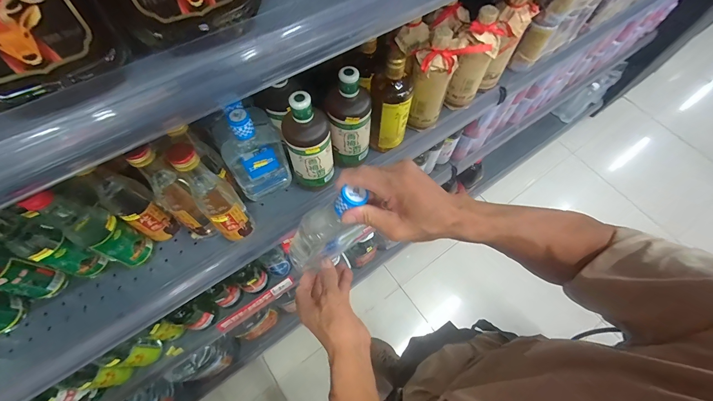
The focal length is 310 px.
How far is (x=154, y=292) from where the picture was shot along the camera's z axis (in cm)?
51.7

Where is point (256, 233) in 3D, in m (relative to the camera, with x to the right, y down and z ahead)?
(-0.185, 0.061, 0.581)

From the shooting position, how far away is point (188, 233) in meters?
0.523

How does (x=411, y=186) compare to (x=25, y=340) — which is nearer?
(x=411, y=186)

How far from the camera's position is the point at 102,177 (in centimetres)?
38.2

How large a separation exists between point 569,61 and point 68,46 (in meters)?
1.104

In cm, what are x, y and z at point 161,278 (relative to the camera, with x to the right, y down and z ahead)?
(-32.2, 12.9, 51.6)

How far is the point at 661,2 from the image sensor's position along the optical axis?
3.246 ft

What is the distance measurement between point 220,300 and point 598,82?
1.687 m

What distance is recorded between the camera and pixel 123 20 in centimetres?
20.9

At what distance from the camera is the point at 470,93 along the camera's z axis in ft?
2.082

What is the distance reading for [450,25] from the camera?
0.551 meters

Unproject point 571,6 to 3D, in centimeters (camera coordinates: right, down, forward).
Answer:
(42.0, -37.9, 61.1)

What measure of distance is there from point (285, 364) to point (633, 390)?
46.55 inches

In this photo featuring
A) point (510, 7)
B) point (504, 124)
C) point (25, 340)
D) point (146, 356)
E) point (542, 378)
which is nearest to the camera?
point (542, 378)

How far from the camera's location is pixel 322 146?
0.474 meters

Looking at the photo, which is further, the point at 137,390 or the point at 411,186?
the point at 137,390

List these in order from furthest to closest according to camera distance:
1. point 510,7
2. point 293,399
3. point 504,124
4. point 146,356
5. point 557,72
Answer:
point 293,399 > point 504,124 > point 557,72 > point 146,356 > point 510,7

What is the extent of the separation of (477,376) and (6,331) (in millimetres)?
663

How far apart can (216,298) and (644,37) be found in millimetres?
1745

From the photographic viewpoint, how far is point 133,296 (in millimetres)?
502

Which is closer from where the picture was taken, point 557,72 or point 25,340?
point 25,340

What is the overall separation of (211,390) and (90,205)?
949 millimetres
